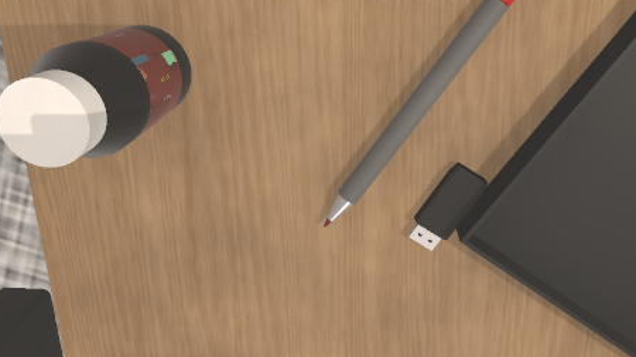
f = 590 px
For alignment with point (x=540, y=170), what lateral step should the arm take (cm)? The side-to-side move that centers the gripper on point (x=540, y=170) is 7.9 cm right.
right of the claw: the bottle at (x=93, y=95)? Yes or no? no
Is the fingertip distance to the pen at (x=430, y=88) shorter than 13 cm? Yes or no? no
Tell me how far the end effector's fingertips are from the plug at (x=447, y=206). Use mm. The gap from the gripper tips to the plug at (x=447, y=206) is around 198 mm.
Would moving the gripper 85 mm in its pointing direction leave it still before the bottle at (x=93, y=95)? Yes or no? yes
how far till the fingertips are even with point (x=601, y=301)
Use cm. Along the tool axis, point (x=601, y=301) sits beyond the tool tip by 19.0 cm.
